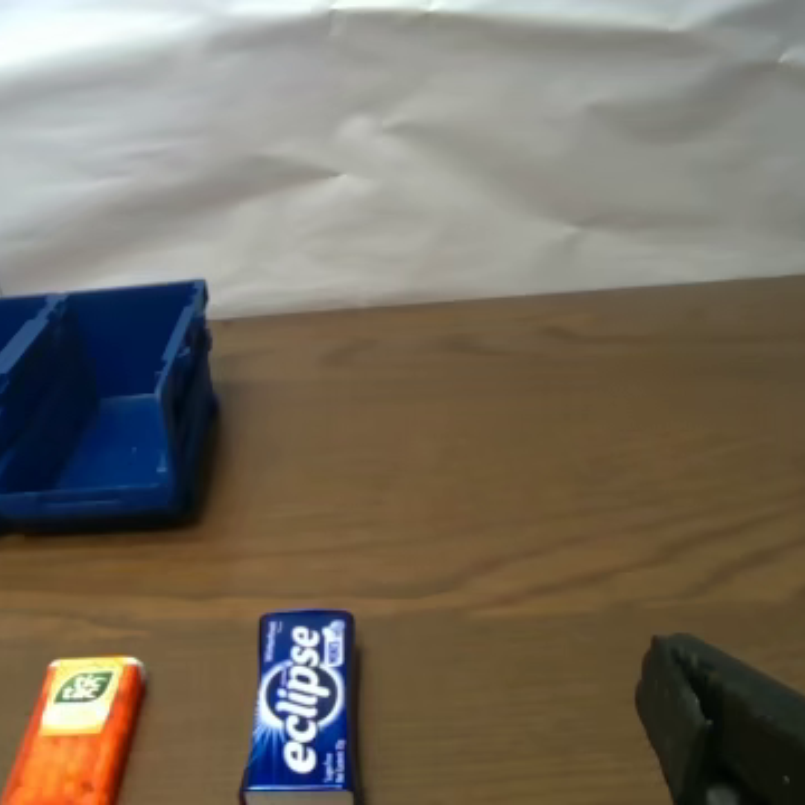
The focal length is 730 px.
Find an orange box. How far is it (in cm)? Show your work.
Pixel: (70, 761)
Opposite edges: (29, 720), (128, 747)
Apparent size = √((128 − 29)² + (747 − 720)²) = 103 px
Real size ≈ 4.0 cm
Distance = focal length × real size / apparent size = 730 × 4.0 / 103 = 28.3 cm
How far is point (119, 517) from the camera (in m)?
0.382
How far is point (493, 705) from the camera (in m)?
0.282
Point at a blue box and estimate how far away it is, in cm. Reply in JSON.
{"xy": [10, 412], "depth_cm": 39.6}
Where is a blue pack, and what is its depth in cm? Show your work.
Pixel: (302, 734)
Opposite edges: (256, 707), (355, 706)
Apparent size = √((355 − 256)² + (707 − 706)²) = 99 px
Real size ≈ 3.5 cm
Distance = focal length × real size / apparent size = 730 × 3.5 / 99 = 25.8 cm
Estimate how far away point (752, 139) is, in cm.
54.5
